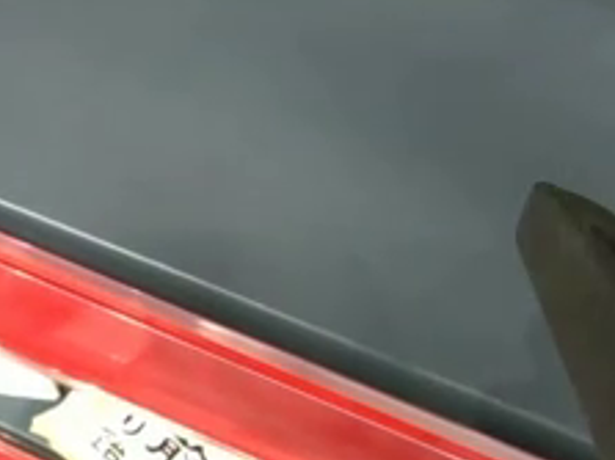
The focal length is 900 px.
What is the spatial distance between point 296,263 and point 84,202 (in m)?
0.058

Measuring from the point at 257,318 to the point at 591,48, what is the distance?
12.9 cm

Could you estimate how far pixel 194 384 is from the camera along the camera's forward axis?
0.237 metres

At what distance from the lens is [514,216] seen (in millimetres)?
253

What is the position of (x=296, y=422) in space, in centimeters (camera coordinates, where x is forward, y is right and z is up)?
(23.3, -0.4, -4.9)

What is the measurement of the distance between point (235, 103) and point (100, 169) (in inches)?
1.72

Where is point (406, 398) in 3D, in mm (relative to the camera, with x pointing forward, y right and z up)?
(228, 22, -41)

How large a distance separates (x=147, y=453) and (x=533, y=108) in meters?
0.410

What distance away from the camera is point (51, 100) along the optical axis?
0.252 meters

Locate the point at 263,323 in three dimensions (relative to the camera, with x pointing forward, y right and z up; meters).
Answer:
(0.230, -0.012, -0.024)

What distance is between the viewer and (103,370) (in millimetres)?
244

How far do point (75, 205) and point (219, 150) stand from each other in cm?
4.3

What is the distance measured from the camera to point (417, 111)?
0.266m

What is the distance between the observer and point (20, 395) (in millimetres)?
615

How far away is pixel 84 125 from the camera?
0.250 metres

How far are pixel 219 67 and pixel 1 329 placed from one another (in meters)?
0.099

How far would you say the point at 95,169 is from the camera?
243 millimetres

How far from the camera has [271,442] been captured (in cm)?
24.0
